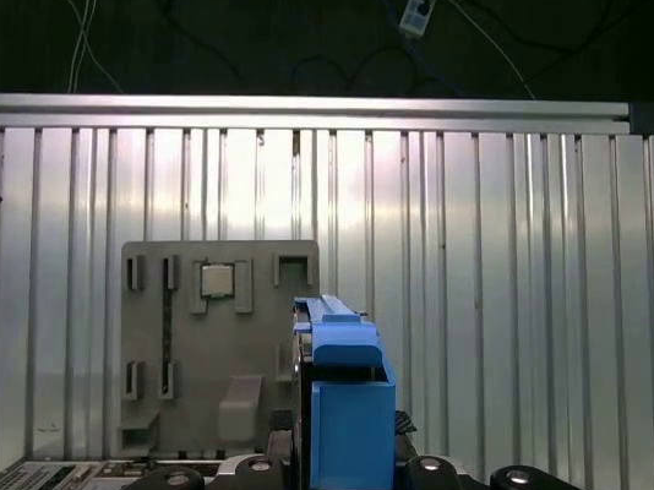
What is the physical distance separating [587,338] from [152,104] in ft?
1.78

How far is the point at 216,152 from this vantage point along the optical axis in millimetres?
526

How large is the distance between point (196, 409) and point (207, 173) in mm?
250

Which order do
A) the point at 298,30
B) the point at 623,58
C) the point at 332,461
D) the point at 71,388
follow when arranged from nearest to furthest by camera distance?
the point at 332,461 < the point at 71,388 < the point at 298,30 < the point at 623,58

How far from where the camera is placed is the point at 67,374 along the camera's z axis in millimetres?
498

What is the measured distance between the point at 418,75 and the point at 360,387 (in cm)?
141.6

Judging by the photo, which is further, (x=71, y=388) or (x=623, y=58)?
(x=623, y=58)

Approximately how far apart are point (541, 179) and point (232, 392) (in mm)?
407

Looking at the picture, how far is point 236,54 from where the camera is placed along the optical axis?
1.36 metres

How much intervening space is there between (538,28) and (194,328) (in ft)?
4.66

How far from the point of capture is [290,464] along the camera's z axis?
12.1cm

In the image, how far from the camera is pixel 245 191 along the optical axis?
0.53m

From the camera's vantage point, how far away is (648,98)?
1.48 meters

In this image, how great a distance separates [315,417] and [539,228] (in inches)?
19.87

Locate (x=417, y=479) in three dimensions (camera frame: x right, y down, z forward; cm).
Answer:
(2.0, 5.2, 10.7)

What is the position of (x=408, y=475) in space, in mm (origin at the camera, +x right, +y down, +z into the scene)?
(19, 53, 112)

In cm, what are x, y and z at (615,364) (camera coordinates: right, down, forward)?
(31.9, 13.2, 54.8)

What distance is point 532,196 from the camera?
1.818 ft

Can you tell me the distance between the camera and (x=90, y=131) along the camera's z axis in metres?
0.52

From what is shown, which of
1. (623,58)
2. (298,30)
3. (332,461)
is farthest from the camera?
(623,58)

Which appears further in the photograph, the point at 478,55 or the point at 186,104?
the point at 478,55

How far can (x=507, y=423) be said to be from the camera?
0.53 metres

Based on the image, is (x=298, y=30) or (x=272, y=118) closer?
(x=272, y=118)
